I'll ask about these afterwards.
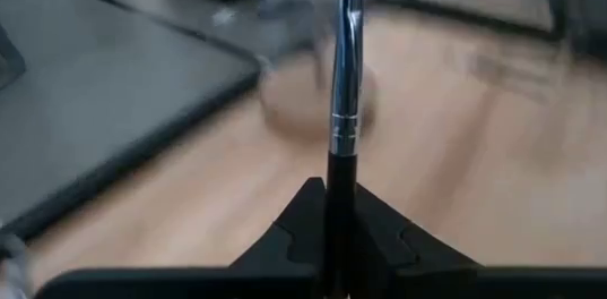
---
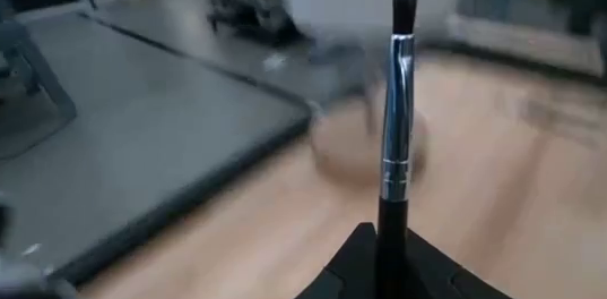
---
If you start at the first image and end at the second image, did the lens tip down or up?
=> up
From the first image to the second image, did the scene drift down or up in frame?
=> down
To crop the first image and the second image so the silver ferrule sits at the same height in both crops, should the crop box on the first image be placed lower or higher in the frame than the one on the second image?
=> higher
